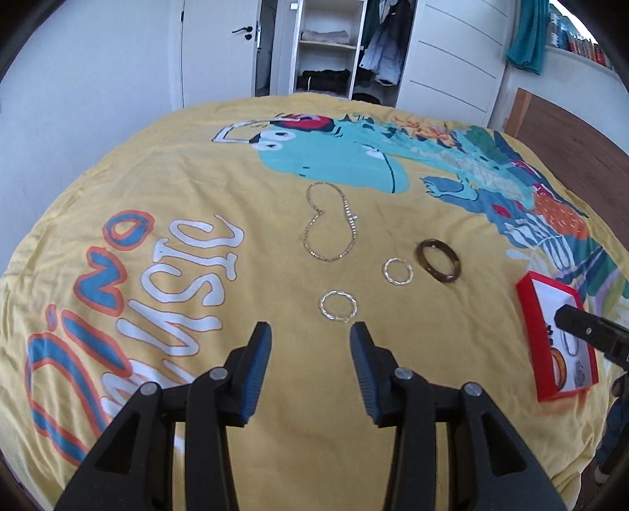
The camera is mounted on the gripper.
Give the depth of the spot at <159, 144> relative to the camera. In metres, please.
Somewhere near 0.50 metres.
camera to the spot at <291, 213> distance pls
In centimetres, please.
Maybe 34 centimetres.
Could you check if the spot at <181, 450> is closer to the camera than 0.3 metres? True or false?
True
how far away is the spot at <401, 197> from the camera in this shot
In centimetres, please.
40 centimetres or so.
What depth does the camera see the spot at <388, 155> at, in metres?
It's about 0.53 metres away.
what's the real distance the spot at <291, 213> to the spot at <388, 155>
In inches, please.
Close to 14 inches.
